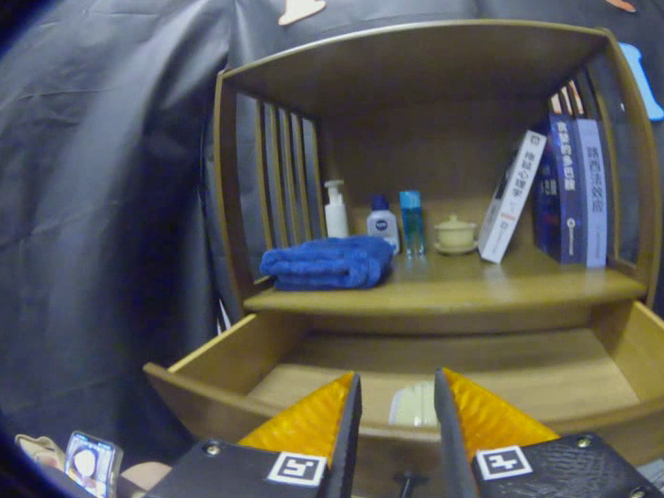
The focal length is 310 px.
Looking at this photo, what's the depth of the drawer at <501, 366>?
Options: 1073 mm | 181 mm | 593 mm | 328 mm
328 mm

What depth would a depth sensor at the camera report for the point at <414, 370>?
Options: 179 mm | 762 mm | 370 mm | 1571 mm
370 mm

What distance is the point at <186, 229> from the camera at?
Options: 451 mm | 1428 mm | 803 mm
803 mm

Estimate the extra distance from the camera to the point at <555, 283> compared with the point at <584, 410>.
Options: 207 mm | 107 mm
107 mm

Compared with the point at <217, 367>, is the point at <251, 163> farther from the camera?
Options: Yes | No
Yes

